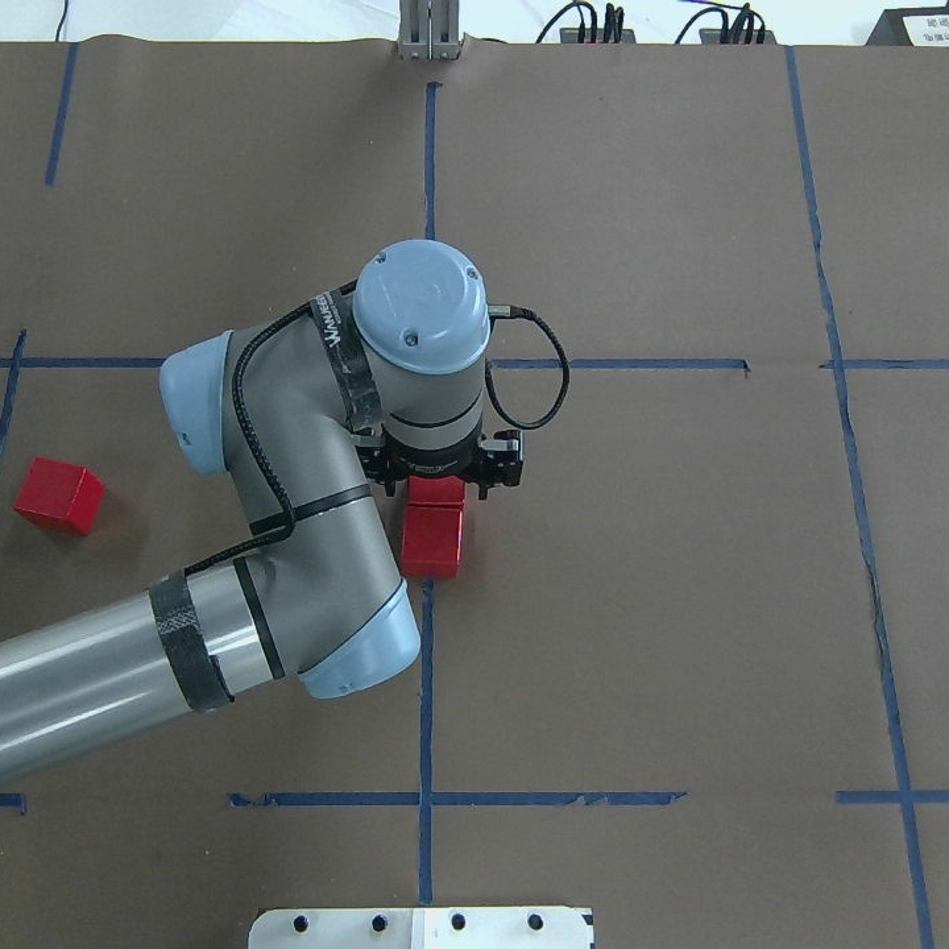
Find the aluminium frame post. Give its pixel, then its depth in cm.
(427, 29), 99.2 cm
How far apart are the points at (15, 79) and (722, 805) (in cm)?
103.6
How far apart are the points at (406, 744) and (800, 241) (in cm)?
63.7
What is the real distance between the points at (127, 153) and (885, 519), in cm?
84.6
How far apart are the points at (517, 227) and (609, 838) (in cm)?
59.0
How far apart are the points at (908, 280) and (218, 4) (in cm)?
91.3
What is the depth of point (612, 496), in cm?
85.5
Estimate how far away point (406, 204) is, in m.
0.968
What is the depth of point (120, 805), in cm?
75.3
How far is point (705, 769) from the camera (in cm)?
76.7
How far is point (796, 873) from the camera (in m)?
0.738
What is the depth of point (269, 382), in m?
0.498
